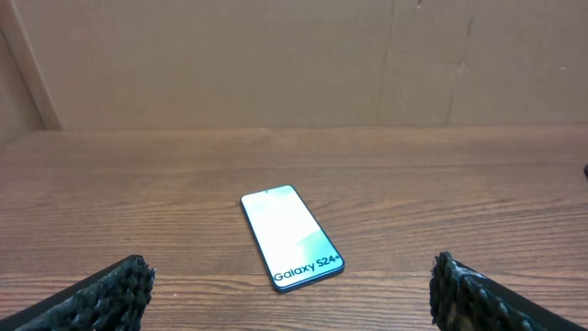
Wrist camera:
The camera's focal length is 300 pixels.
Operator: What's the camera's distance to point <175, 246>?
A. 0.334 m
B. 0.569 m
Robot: A
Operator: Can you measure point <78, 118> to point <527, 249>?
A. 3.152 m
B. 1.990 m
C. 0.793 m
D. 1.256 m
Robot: C
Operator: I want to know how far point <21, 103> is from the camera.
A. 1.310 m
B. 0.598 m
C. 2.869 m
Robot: B
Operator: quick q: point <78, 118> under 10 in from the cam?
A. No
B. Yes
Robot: A
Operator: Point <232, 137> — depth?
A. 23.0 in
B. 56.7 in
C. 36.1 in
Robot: A
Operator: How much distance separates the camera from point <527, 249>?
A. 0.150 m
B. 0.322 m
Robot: B
